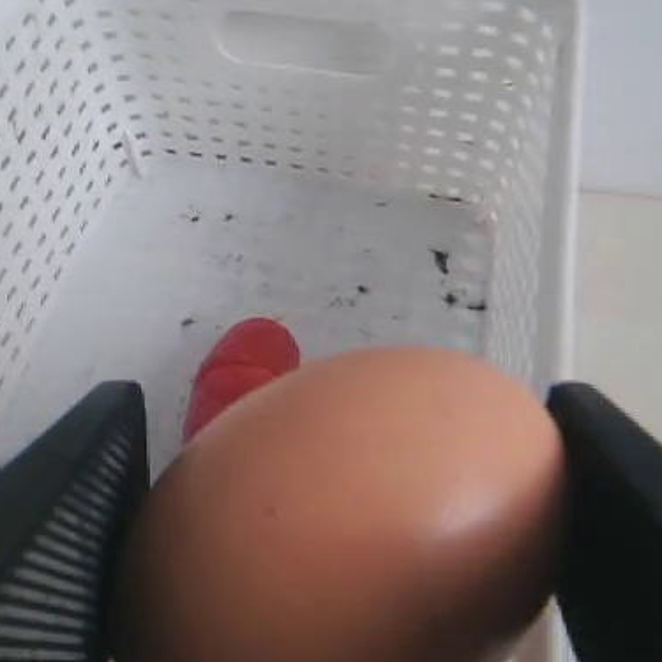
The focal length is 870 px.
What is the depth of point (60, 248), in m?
0.258
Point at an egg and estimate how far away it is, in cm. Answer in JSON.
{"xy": [364, 512], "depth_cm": 8.7}
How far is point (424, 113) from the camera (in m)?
0.257
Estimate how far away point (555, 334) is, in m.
0.153
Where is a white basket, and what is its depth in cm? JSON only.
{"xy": [175, 136], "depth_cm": 28.4}
